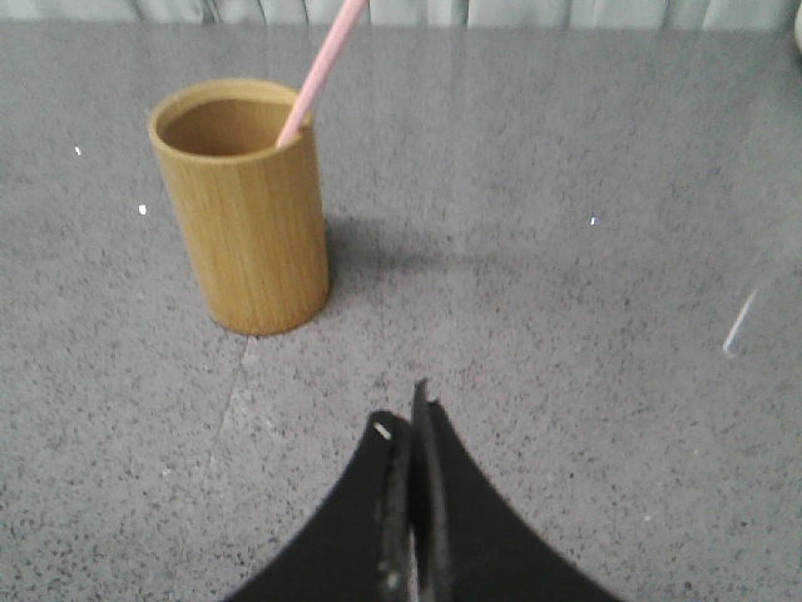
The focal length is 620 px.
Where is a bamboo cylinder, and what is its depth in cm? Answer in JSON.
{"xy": [243, 193], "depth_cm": 30.4}
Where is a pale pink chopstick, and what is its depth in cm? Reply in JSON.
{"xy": [298, 113], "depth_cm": 30.0}
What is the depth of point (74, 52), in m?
0.658
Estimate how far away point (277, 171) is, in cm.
30.4
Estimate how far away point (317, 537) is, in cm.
7.4
